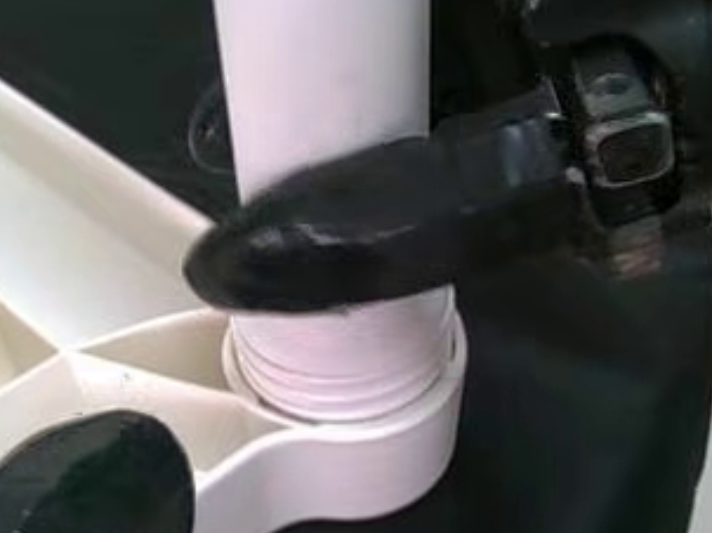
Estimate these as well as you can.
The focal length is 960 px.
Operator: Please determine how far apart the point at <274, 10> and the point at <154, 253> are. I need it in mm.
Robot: 102 millimeters
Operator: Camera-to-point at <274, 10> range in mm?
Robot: 157 millimeters
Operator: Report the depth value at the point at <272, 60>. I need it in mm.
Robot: 161 millimeters
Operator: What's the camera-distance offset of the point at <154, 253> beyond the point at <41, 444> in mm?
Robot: 161 millimeters
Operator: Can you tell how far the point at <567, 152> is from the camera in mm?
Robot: 151 millimeters
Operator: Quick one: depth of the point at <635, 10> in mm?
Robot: 147 millimeters
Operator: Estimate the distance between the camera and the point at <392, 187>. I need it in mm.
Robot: 154 millimeters
